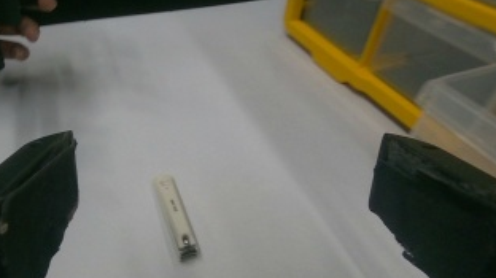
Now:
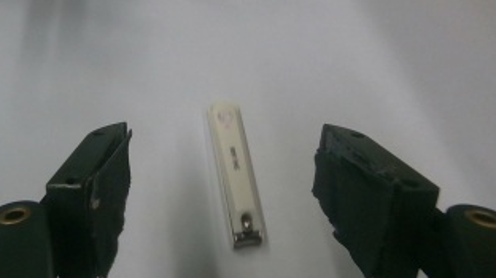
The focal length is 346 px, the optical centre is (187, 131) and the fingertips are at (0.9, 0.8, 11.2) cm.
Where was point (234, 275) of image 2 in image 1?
out of view
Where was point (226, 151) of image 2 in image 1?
[168, 202]
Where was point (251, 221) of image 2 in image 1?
[189, 239]
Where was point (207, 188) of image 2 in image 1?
[158, 227]
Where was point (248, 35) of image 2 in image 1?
[175, 131]
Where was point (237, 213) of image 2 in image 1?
[179, 235]
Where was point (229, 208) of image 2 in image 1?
[173, 234]
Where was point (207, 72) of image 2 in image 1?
[150, 157]
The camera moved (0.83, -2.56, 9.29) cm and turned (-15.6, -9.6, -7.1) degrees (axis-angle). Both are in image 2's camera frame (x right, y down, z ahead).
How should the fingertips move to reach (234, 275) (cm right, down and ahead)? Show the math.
Same point in image 1: out of view, so can't triangulate
Estimated depth ≈ 13.6 cm
Right of the camera = (x − centre x) × depth / focal length = (234 − 187) × 13.6 / 346 = 1.8 cm
Down from the camera = (y − centre y) × depth / focal length = (275 − 131) × 13.6 / 346 = 5.7 cm
Offset = (right, down, depth) − fingertips = (1.8, 5.7, 13.6) − (0.9, 0.8, 11.2) = (0.9, 4.9, 2.4) cm
Between the fingers? no
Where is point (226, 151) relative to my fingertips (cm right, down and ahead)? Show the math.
Same point in image 1: (168, 202)
Lens distortion: small
Without the rotation = (168, 202) rotated by (15.6, 9.6, 7.1) degrees = (223, 108)
Disparity in y = 108 − 151 = -43 px
Pixels from centre = 108 − 131 = -23 px
Depth = (focal length × move down − pixels from centre × move ahead) / disparity = (346 × (-2.56) − (-23) × 9.29) / (-43) = (-885.76 − (-213.67)) / (-43) = -672.09 / (-43) = 15.6 cm
Right of the camera = (x − centre x) × depth / focal length = (226 − 187) × 15.6 / 346 = 1.8 cm
Down from the camera = (y − centre y) × depth / focal length = (151 − 131) × 15.6 / 346 = 0.9 cm
Offset = (right, down, depth) − fingertips = (1.8, 0.9, 15.6) − (0.9, 0.8, 11.2) = (0.9, 0.1, 4.4) cm
Between the fingers? no
